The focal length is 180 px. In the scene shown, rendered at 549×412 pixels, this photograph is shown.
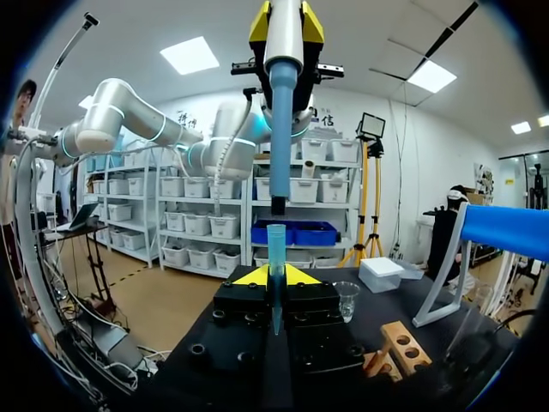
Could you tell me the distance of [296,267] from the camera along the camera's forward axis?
5.931 feet

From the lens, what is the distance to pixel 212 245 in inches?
83.41

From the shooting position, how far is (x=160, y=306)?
3.844 feet

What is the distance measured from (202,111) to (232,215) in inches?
67.98

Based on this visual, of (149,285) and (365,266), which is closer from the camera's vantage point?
(365,266)

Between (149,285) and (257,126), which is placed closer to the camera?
(257,126)

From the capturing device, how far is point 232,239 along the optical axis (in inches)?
71.86

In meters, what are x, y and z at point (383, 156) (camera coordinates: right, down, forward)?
(1.478, -0.614, 2.190)

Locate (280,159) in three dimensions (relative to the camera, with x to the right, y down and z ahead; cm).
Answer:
(0.2, -2.1, 9.1)

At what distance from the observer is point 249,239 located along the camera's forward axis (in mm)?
1814

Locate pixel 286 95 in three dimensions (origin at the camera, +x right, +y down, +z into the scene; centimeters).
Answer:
(0.5, -5.8, 8.9)

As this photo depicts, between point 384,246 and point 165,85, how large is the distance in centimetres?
407.0

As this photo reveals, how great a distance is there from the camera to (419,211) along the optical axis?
2171 millimetres

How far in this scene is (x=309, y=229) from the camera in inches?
80.99

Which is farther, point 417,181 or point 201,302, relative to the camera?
point 417,181

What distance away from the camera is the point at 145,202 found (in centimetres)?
187.1

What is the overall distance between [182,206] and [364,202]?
2.362 m

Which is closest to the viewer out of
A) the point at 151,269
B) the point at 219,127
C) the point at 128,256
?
the point at 219,127

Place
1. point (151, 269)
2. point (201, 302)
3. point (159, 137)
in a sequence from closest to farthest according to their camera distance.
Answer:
point (159, 137)
point (201, 302)
point (151, 269)

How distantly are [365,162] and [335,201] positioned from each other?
49.8cm

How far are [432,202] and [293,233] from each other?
241.9 cm

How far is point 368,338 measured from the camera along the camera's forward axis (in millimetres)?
242

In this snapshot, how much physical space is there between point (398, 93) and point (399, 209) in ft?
5.835
